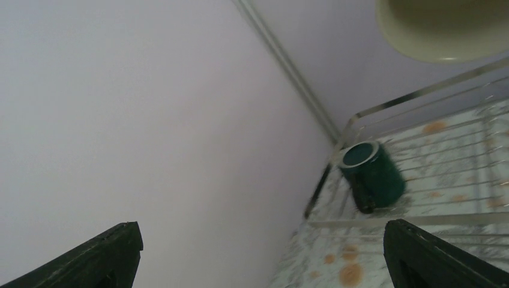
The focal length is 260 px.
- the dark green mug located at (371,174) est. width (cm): 8
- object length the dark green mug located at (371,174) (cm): 11
